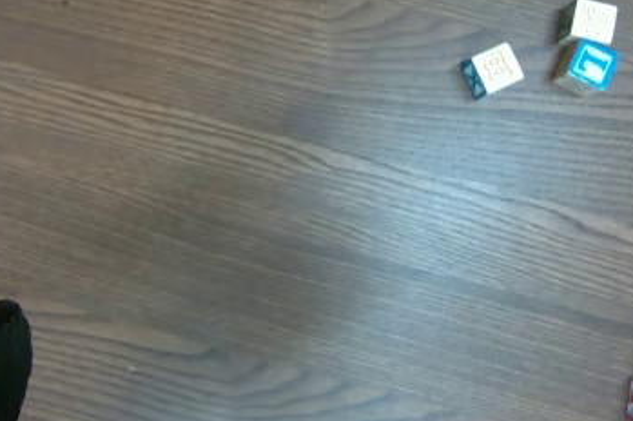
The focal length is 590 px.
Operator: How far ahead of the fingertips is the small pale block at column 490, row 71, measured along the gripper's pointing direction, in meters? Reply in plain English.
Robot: Ignoring sideways offset, the small pale block at column 490, row 71 is ahead of the fingertips along the approach axis by 0.332m.
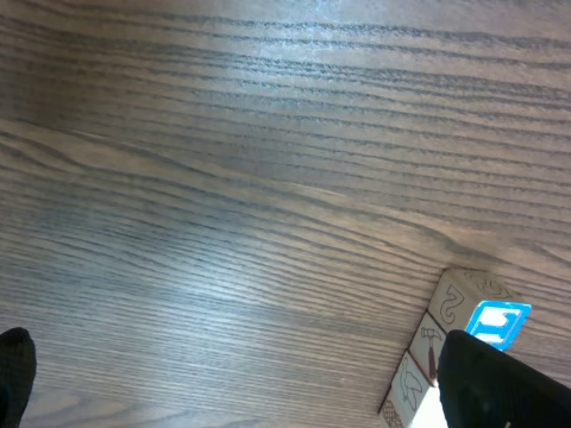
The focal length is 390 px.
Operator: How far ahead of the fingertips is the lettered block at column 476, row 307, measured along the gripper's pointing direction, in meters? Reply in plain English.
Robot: Ignoring sideways offset, the lettered block at column 476, row 307 is ahead of the fingertips along the approach axis by 0.081m.
